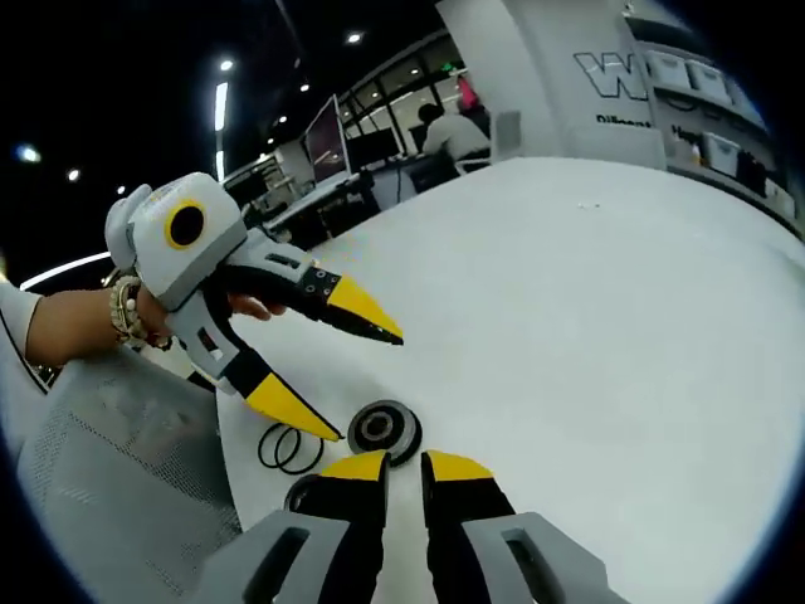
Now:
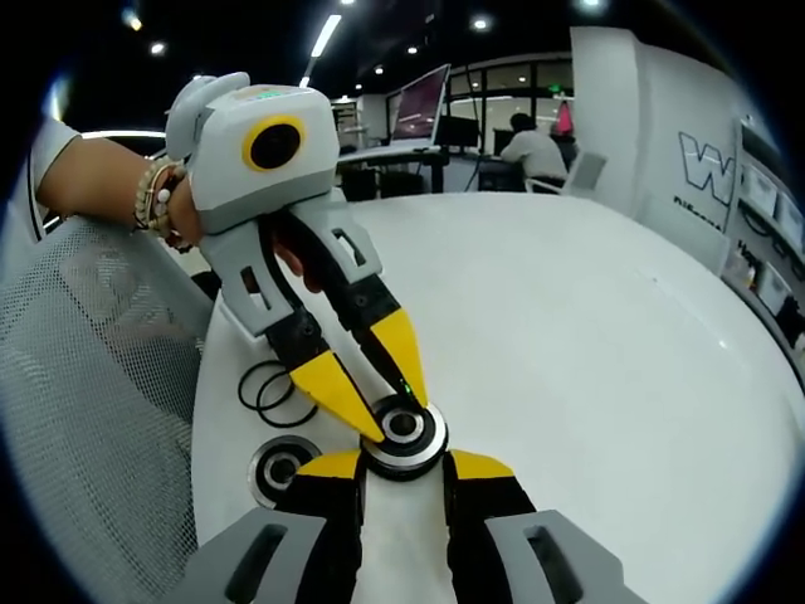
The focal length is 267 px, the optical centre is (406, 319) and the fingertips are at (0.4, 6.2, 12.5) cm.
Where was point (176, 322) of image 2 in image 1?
[191, 422]
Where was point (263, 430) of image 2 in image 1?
[288, 481]
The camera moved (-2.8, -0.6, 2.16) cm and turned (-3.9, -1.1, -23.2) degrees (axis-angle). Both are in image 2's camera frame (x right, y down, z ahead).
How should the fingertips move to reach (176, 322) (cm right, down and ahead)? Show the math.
Match in image 1: (191, 422)
Lens distortion: too large to triangulate
Estimated depth ≈ 18.7 cm
Right of the camera ≈ -22.2 cm
Down from the camera ≈ 0.3 cm
From the fingertips = (right, down, depth) - fingertips = (-22.2, 0.3, 18.7) - (0.4, 6.2, 12.5) = (-22.6, -5.9, 6.2) cm
Between the fingers? no
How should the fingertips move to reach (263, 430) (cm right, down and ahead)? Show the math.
Match in image 1: (288, 481)
Lens distortion: too large to triangulate
Estimated depth ≈ 13.4 cm
Right of the camera ≈ -8.6 cm
Down from the camera ≈ 6.7 cm
From the fingertips = (right, down, depth) - fingertips = (-8.6, 6.7, 13.4) - (0.4, 6.2, 12.5) = (-9.0, 0.5, 0.9) cm
Between the fingers? no
